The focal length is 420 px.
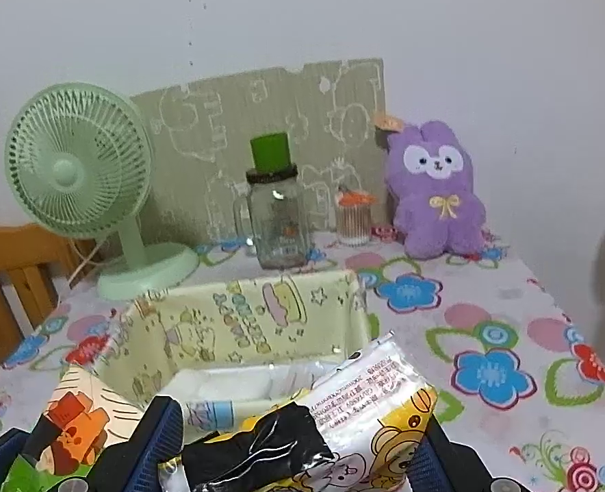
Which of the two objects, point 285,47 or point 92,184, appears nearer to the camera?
point 92,184

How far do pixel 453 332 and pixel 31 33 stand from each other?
836 millimetres

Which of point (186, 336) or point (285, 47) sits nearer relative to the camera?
point (186, 336)

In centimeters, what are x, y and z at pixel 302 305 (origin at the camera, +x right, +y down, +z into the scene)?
(0.0, 5.1, 36.0)

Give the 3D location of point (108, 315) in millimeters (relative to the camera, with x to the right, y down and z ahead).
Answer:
(-272, 92, 542)

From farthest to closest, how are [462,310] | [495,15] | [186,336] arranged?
1. [495,15]
2. [462,310]
3. [186,336]

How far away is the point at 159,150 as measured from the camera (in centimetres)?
68.8

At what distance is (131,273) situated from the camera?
0.610 metres

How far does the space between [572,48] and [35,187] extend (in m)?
0.881

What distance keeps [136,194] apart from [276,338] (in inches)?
11.23

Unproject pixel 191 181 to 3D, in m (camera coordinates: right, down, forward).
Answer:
(-0.191, -0.114, 0.708)

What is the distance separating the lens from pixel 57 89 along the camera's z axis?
1.420 ft

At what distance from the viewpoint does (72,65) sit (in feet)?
2.042

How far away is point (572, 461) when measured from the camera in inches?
9.41

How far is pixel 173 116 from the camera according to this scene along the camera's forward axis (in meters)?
0.665

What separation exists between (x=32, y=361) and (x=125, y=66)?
0.490m

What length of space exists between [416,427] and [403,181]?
0.539 metres

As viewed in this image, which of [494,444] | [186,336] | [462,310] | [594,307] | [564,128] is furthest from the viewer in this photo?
[594,307]

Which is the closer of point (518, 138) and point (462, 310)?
point (462, 310)

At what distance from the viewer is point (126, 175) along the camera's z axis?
489 mm

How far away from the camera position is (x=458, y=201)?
22.24 inches

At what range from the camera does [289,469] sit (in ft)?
0.275

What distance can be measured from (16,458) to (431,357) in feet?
1.173
